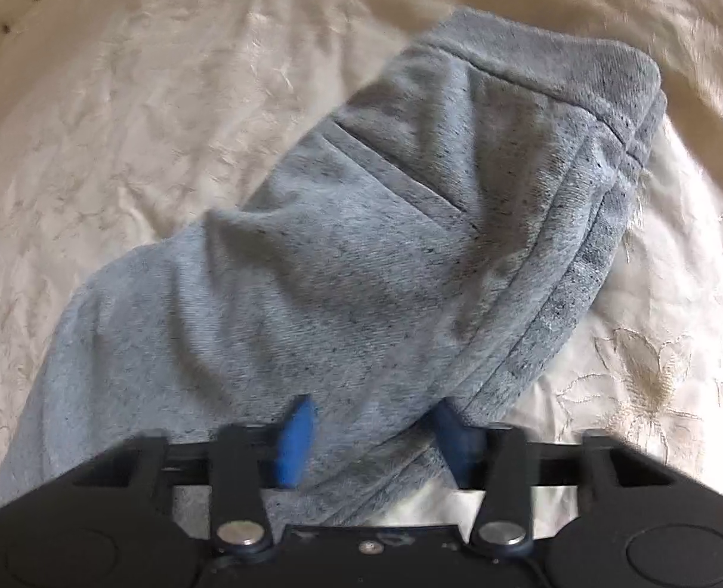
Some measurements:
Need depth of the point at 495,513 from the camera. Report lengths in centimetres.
6.0 centimetres

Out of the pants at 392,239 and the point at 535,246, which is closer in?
The point at 535,246

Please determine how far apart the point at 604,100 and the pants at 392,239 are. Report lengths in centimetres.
11.0 centimetres

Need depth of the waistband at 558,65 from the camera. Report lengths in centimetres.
17.2 centimetres

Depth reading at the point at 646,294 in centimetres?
17.2 centimetres

